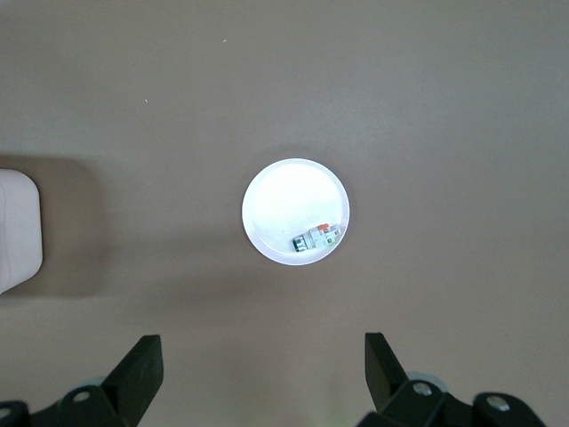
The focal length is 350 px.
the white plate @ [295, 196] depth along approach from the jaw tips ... 0.441 m
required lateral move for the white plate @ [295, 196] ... right
